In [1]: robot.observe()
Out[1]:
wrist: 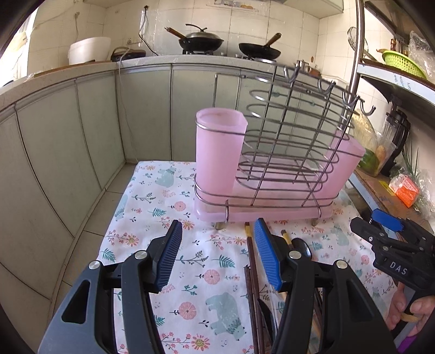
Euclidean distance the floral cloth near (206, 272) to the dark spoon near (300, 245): 148 mm
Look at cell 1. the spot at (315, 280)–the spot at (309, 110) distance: 1132 mm
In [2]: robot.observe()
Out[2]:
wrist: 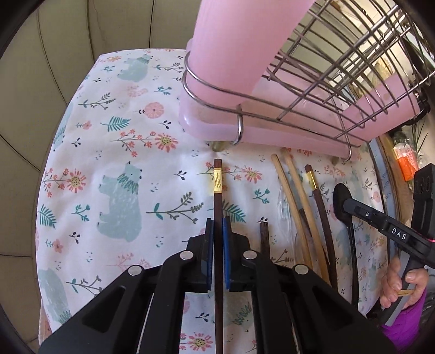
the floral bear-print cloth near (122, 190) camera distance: 121 mm
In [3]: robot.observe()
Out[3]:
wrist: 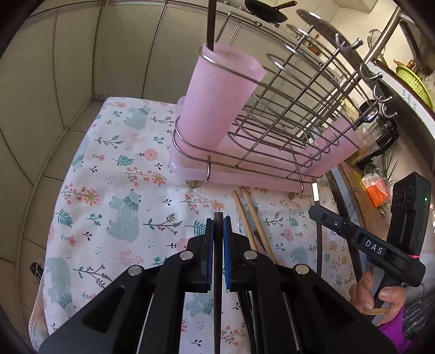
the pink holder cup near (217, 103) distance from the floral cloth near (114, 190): 156 mm
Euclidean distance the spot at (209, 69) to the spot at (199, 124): 61 mm
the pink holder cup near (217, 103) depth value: 137 mm
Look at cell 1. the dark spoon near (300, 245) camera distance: 227 mm
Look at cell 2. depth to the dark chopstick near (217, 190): 137 mm
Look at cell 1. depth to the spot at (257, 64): 755 mm
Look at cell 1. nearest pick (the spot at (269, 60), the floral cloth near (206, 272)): the floral cloth near (206, 272)
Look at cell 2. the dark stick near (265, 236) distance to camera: 135 mm
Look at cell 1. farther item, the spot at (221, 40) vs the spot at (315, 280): the spot at (221, 40)
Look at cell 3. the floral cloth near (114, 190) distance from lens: 178 mm
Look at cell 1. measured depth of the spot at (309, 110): 912 mm
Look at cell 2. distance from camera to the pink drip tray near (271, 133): 143 mm
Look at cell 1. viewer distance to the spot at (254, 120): 979 mm
